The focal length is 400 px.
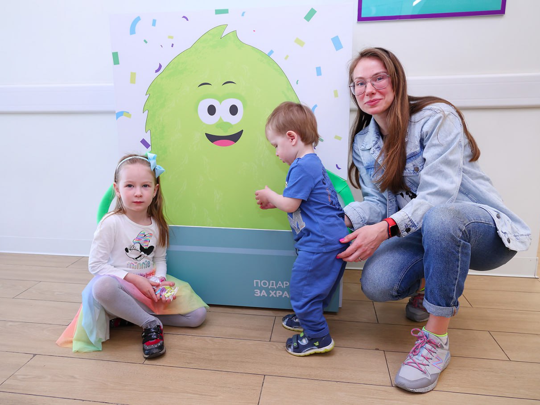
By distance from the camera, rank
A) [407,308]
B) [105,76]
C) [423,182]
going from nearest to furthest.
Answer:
1. [423,182]
2. [407,308]
3. [105,76]

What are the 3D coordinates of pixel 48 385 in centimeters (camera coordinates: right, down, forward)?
(-57, 47, 102)

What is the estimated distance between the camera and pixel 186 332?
4.15 feet

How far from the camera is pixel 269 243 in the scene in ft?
4.45

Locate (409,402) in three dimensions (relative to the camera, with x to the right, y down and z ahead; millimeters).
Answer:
(333, 478, 942)

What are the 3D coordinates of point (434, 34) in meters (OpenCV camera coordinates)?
(0.63, -0.65, 1.52)

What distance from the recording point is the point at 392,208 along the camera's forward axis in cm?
126

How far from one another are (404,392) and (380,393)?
0.20 feet

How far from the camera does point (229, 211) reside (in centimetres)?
138

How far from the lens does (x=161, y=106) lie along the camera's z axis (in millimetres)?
1362

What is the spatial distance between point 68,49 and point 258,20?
0.98 metres

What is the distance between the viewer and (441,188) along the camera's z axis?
1063 millimetres

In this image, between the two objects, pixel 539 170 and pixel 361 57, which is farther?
pixel 539 170

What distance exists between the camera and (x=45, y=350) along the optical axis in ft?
3.83

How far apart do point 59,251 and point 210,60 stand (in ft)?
4.18

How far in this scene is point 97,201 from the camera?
1.88m

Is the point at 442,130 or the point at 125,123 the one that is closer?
the point at 442,130

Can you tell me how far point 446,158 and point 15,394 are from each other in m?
1.26

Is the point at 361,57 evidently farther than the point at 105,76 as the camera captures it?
No

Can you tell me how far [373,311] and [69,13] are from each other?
5.77 feet

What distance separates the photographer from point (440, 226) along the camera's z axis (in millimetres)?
1002

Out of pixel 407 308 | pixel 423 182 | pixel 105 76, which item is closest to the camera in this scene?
pixel 423 182

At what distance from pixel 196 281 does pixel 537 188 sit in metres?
1.39
